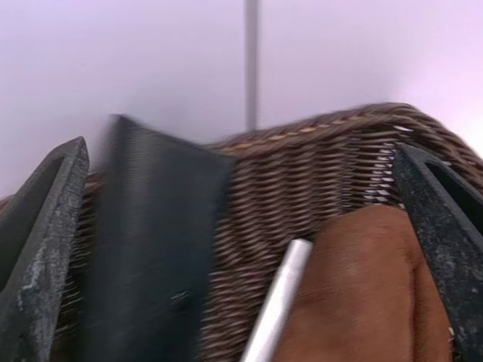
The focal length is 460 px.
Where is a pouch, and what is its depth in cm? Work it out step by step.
Location: (149, 266)
Edge pixels: (87, 261), (210, 282)
Span in the image = √((210 - 87)² + (282 - 261)²) = 125 px
Physical span ≈ 6.4 cm
Distance from the camera = focal length × physical span / span in the image = 460 × 6.4 / 125 = 23.6 cm
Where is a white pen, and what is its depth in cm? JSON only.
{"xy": [272, 330], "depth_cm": 28.4}
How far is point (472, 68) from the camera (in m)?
0.287
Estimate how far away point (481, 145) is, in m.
0.350
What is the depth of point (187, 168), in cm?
23.6
